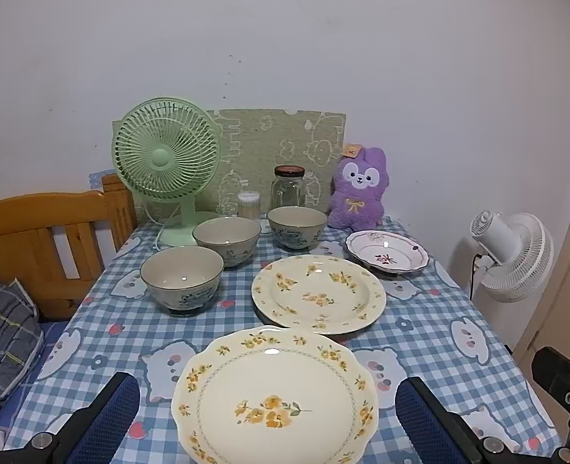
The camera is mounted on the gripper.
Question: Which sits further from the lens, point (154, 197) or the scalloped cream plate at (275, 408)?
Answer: point (154, 197)

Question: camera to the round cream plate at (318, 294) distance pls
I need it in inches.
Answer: about 19.6 inches

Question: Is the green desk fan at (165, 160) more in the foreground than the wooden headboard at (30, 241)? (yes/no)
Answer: yes

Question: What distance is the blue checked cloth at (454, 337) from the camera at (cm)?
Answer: about 41.2 centimeters

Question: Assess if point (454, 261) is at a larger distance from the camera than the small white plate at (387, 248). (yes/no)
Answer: yes

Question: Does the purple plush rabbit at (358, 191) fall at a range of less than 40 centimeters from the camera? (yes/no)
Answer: no

